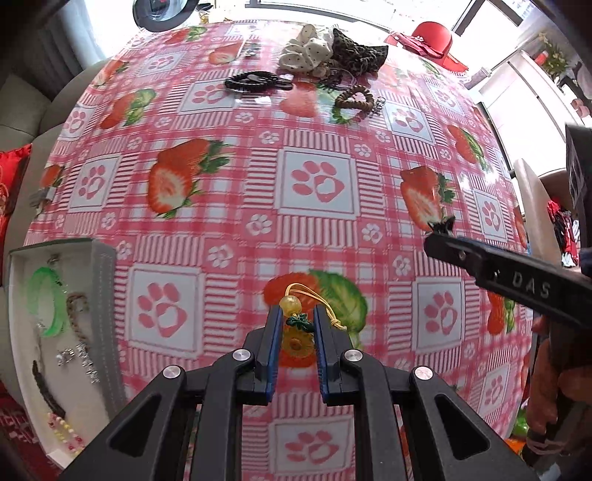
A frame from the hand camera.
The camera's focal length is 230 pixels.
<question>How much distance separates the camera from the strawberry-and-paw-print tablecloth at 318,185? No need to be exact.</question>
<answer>20 cm</answer>
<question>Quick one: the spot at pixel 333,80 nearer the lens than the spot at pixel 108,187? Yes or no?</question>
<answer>No</answer>
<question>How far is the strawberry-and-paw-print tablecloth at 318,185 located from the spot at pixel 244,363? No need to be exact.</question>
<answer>16 cm</answer>
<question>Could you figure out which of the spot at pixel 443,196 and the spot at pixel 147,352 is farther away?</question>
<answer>The spot at pixel 443,196</answer>
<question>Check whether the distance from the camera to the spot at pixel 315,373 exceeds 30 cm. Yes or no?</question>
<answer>No</answer>
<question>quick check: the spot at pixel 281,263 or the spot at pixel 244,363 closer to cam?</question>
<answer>The spot at pixel 244,363</answer>
